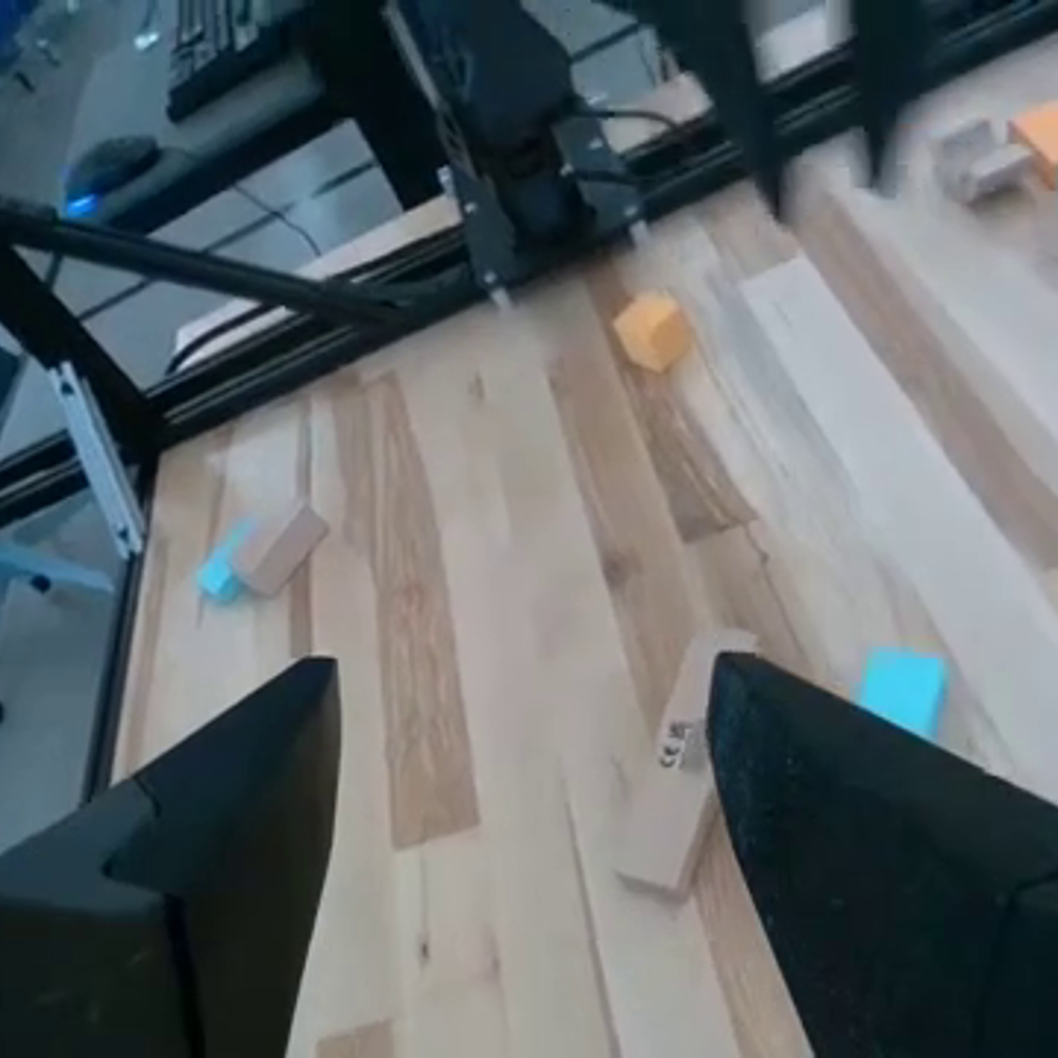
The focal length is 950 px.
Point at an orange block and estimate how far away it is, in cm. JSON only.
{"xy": [650, 324], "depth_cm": 57.0}
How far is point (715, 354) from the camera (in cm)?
57.2
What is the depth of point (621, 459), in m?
0.55
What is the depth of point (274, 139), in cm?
102.3
